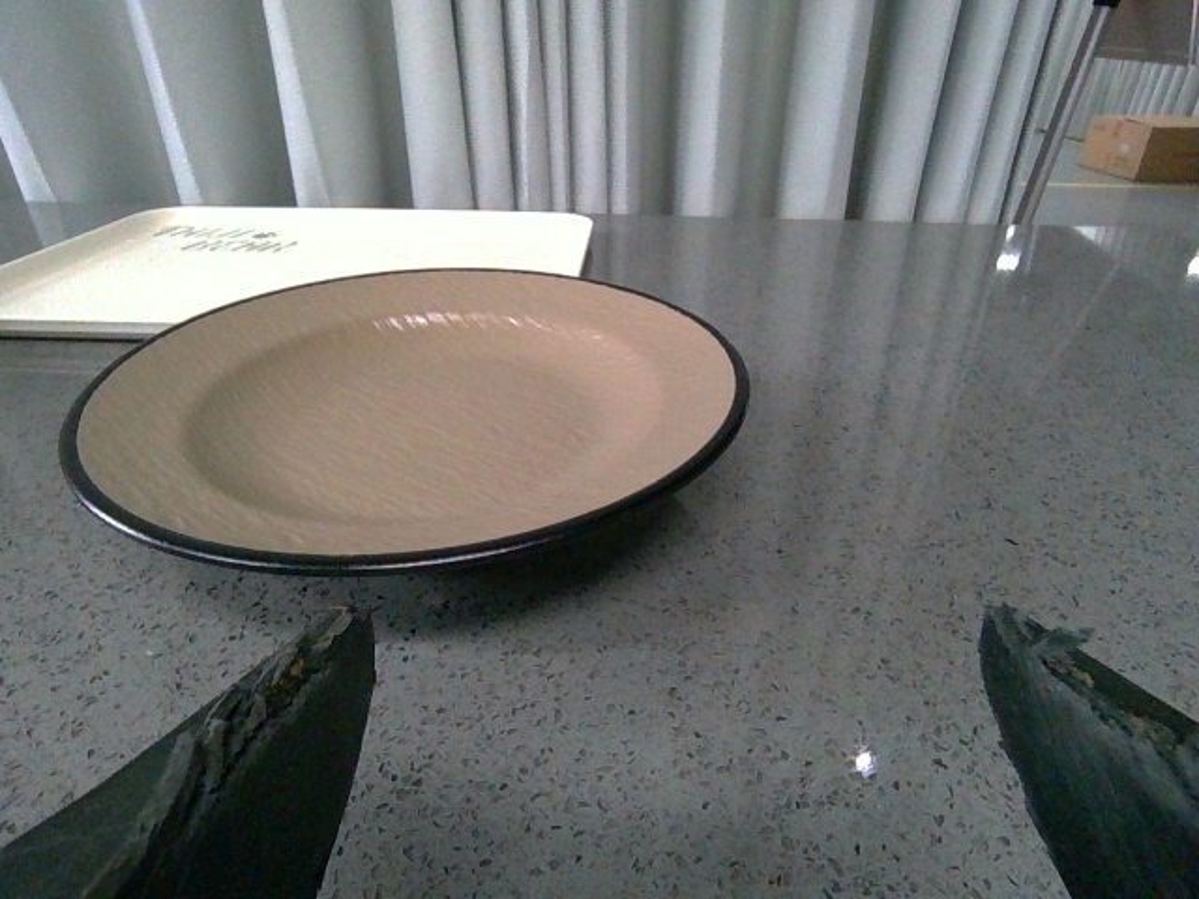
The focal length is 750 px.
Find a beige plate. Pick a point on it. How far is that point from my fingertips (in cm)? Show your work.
Where the fingertips would meet: at (658, 626), depth ≈ 10.0 cm
Beige plate: at (405, 405), depth ≈ 30.1 cm
Ahead = object depth − fingertip depth = 30.1 − 10.0 = 20.1 cm
Right of the fingertips ≈ -8.6 cm
Down from the fingertips ≈ -4.4 cm
Straight-line distance = √(ahead² + right² + down²) = √(20.1² + (-8.6)² + (-4.4)²) = 22.3 cm
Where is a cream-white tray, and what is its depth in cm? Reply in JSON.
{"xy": [281, 255], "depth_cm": 55.1}
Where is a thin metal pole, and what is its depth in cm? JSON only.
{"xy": [1063, 107], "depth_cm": 62.9}
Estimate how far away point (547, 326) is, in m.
0.33
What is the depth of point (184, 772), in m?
0.07
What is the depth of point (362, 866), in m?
0.16
